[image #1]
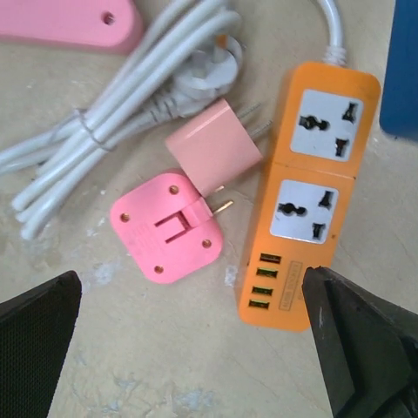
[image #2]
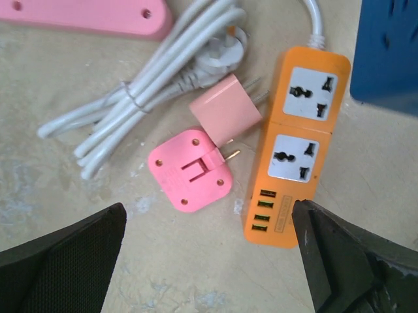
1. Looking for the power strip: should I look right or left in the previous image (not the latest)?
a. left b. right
b. right
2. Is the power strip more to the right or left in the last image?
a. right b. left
a. right
